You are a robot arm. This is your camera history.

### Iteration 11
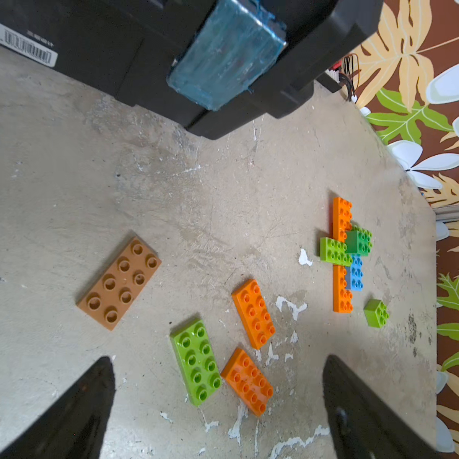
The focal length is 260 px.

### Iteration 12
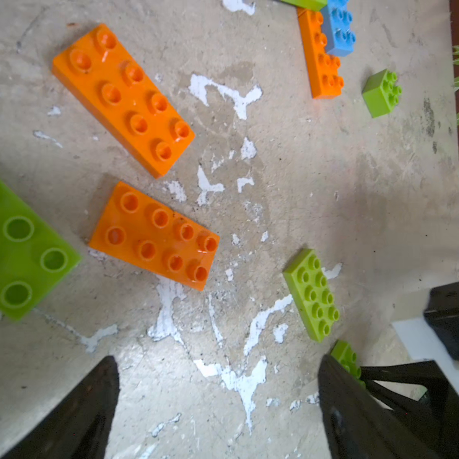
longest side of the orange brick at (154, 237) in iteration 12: 6.3 cm
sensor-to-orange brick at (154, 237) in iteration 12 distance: 12.9 cm
